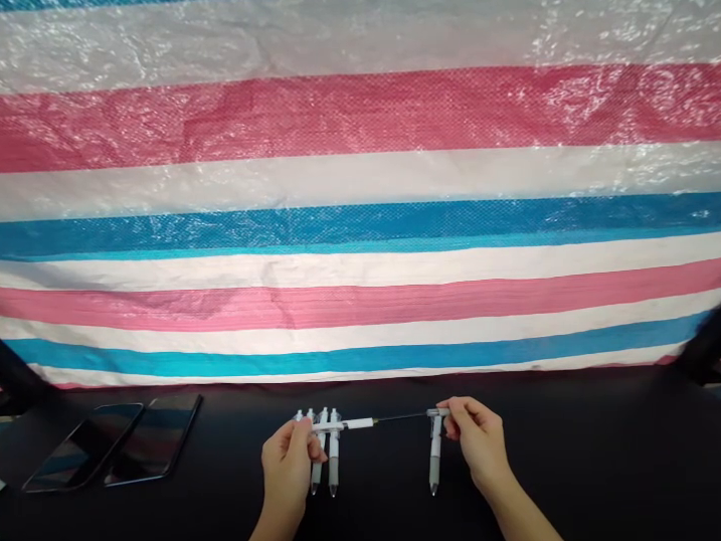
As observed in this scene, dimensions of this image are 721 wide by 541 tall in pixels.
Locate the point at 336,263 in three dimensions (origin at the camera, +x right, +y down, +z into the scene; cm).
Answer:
(-2.8, -0.9, 37.3)

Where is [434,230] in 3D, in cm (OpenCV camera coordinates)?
(7.7, -5.5, 33.8)

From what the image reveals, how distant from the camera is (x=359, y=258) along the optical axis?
1.202ft

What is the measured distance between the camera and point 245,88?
0.284 meters

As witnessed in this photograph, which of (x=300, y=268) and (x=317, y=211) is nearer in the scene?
(x=317, y=211)

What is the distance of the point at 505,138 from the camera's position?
0.299 m

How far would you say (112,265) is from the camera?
409 millimetres

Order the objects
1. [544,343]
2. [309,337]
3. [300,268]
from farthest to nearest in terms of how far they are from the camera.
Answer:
[544,343]
[309,337]
[300,268]

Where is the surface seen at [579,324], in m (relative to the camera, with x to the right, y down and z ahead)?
(0.321, 0.104, 0.444)

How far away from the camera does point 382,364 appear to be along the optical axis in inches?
18.55

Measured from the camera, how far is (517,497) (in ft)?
0.868

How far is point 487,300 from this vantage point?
1.303 ft

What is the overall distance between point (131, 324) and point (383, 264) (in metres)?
0.334

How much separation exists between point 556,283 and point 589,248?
6.5 cm

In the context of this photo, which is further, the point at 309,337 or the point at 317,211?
the point at 309,337

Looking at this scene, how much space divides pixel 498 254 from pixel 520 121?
0.528 feet

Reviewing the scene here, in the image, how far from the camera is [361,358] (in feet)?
1.499

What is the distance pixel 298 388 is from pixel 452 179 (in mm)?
483

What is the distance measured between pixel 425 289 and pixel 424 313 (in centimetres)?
4.5

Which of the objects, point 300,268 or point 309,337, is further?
point 309,337

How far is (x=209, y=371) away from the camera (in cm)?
47.0

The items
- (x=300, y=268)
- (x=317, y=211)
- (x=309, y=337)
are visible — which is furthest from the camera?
(x=309, y=337)

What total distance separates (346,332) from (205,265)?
0.206 m
